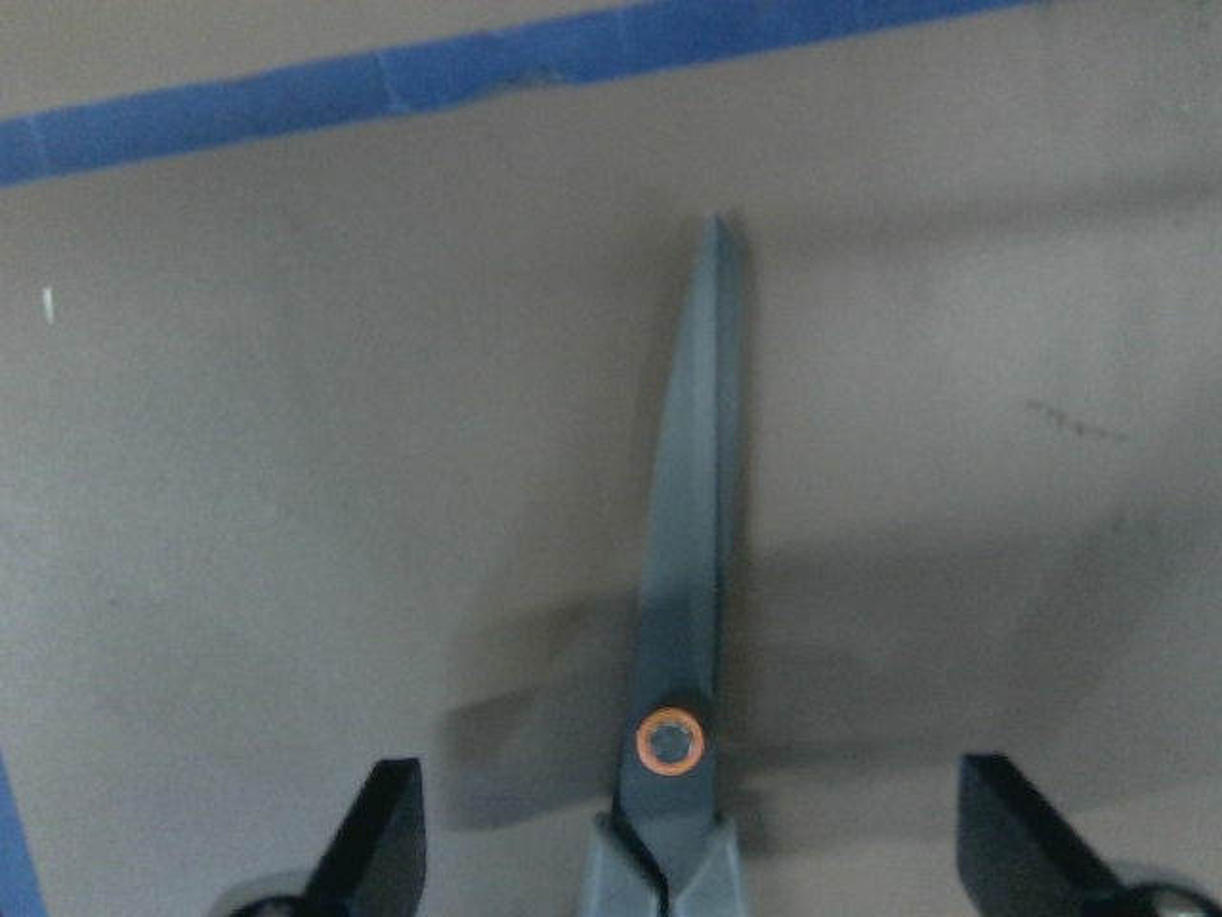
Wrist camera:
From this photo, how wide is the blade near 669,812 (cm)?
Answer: about 1.3 cm
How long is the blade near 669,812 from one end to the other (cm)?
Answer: about 10.2 cm
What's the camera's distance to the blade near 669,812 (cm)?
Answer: about 14.5 cm
